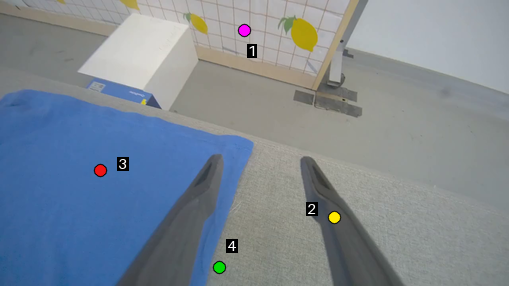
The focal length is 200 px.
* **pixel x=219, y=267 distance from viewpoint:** 17 centimetres
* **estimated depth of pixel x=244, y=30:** 60 centimetres
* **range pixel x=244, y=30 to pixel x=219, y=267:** 62 centimetres
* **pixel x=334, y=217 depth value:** 8 centimetres
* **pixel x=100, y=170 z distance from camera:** 20 centimetres
